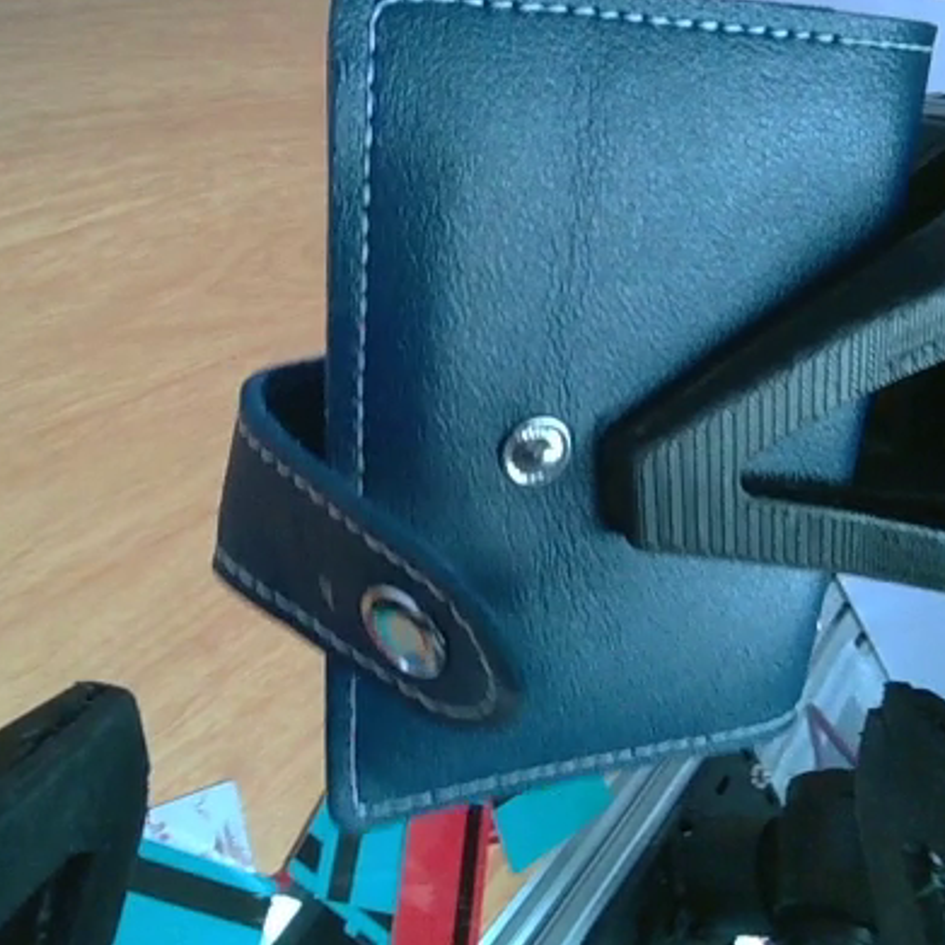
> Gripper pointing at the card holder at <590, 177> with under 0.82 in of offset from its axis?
No.
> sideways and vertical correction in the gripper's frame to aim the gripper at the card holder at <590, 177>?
0.009 m right; 0.048 m up.
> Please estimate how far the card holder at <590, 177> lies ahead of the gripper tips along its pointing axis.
About 0.035 m.
